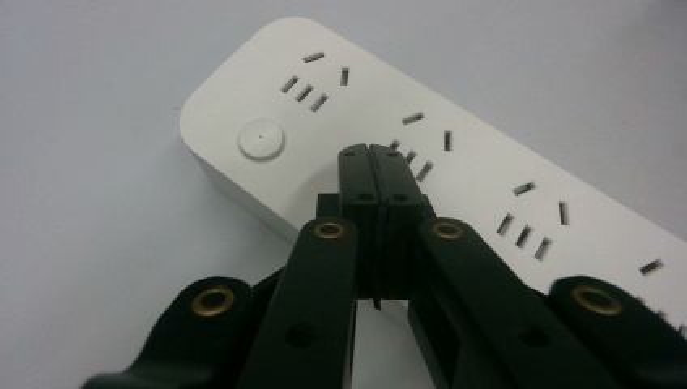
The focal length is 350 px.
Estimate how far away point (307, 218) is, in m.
0.106
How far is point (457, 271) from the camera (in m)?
0.064
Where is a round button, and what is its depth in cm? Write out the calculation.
Position in the image: (261, 136)
Opposite edges: (238, 140), (284, 140)
Size in the image = 284 - 238 = 46 px
Physical size ≈ 1.4 cm
Distance = focal length · physical size / size in the image = 350 · 1.4 / 46 = 10.7 cm
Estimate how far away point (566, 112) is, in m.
0.158
